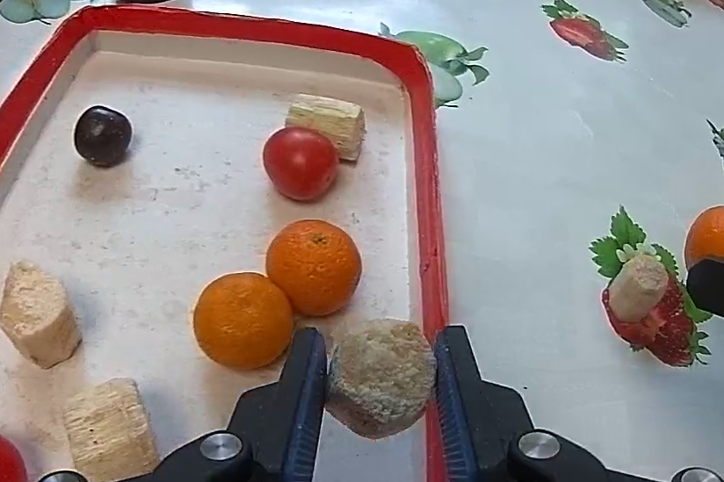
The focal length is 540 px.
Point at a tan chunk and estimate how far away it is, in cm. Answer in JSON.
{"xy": [338, 120], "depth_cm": 24.7}
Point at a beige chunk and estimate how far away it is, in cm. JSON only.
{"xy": [35, 311], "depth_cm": 15.4}
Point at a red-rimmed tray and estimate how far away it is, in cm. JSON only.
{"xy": [299, 57], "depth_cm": 29.1}
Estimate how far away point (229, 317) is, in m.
0.17
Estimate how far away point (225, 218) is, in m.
0.23
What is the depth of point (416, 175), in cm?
25.9
